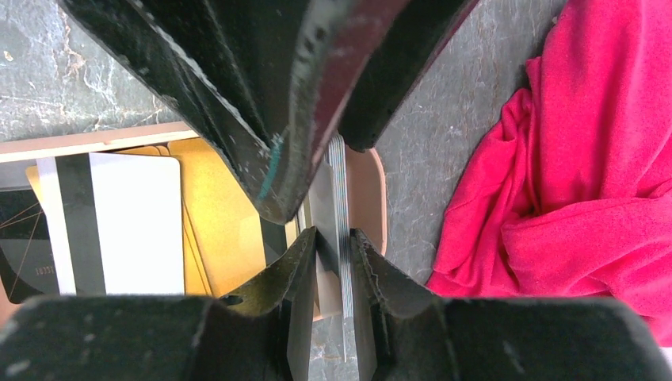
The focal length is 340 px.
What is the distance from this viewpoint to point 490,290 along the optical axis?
0.741 feet

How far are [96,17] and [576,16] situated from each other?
224 mm

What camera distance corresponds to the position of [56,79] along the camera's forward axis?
14.3 centimetres

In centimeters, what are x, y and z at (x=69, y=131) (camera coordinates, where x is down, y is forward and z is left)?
(-2.7, 15.0, 11.7)

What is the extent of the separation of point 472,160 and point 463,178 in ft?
0.042

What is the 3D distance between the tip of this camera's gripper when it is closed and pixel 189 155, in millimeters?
72

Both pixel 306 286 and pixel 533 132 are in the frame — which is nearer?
pixel 306 286

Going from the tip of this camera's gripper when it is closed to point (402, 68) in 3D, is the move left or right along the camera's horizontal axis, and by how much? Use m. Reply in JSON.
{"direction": "right", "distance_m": 0.019}

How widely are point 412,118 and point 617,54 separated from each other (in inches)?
4.23

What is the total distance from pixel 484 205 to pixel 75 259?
22.6 cm

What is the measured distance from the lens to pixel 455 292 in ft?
0.768

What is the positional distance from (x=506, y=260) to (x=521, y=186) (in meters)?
0.047

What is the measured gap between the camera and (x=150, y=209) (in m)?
0.152

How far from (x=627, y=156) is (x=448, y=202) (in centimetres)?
9.6

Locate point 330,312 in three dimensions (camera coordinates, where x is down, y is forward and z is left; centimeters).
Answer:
(5.6, 16.0, 0.2)

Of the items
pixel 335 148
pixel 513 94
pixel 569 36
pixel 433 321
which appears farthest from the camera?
pixel 513 94

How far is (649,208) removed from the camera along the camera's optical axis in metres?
0.159

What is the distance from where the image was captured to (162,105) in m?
0.159

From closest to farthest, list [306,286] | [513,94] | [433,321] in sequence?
[433,321], [306,286], [513,94]

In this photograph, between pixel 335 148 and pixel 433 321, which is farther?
pixel 335 148

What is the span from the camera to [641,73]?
0.174 m

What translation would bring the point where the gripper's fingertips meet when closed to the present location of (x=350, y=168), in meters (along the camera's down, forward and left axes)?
(-0.028, 0.015, -0.009)

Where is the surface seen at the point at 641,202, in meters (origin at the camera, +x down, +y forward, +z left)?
(0.005, 0.160, -0.145)

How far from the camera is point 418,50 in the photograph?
3.25 inches

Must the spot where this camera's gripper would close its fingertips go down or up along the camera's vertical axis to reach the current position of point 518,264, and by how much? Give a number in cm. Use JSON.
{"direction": "down", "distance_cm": 2.5}

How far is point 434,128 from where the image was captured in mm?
211

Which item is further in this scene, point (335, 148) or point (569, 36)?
point (569, 36)
